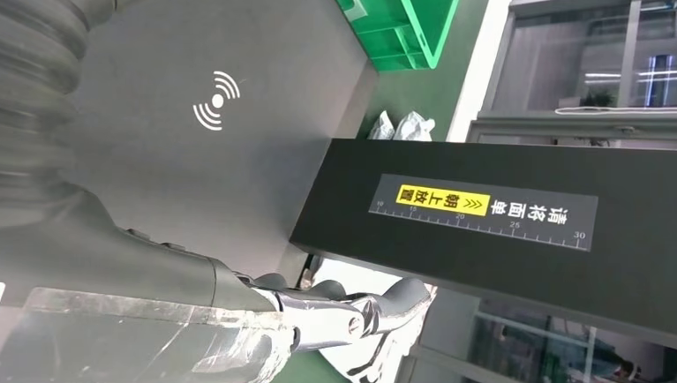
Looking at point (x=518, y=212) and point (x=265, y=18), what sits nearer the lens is point (x=518, y=212).
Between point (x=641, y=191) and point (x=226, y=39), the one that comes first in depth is point (x=641, y=191).
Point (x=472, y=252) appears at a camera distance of 34.6 centimeters.
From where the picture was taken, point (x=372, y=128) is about 59.6 centimeters away.
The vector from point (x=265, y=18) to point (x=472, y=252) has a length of 31.3 centimeters.
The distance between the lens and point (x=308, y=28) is 45.1 centimeters.
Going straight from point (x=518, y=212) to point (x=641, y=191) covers 9.1 centimeters.
